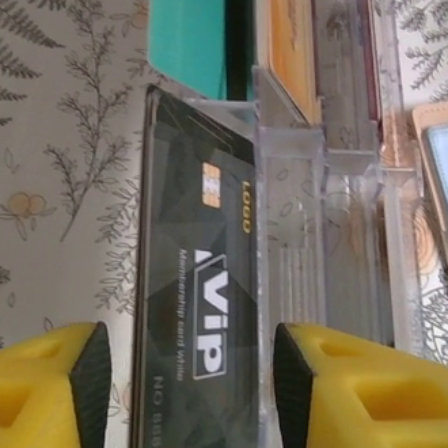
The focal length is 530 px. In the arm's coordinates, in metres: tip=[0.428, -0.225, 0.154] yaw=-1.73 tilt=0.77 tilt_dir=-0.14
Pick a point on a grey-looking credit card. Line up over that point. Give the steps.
Grey-looking credit card: at (194, 418)
Where the gripper would land: (195, 343)
Gap right in the image ≈ 0.000 m
Gap up in the image ≈ -0.017 m
Image right, in the arm's axes = (cos(yaw), sin(yaw)) = (cos(-1.73), sin(-1.73)) = (-0.159, -0.987)
Image up, in the arm's axes = (-sin(yaw), cos(yaw)) = (0.987, -0.159)
Move = gap right × image right + gap up × image up = 0.000 × (-0.159, -0.987) + (-0.017) × (0.987, -0.159) = (-0.017, 0.003) m
New position = tip + move = (0.428, -0.225) + (-0.017, 0.003) = (0.411, -0.222) m
Distance to move = √((-0.017)² + 0.003²) = 0.017 m
Lined up already (within 0.02 m)? 0.017 < 0.02, so yes
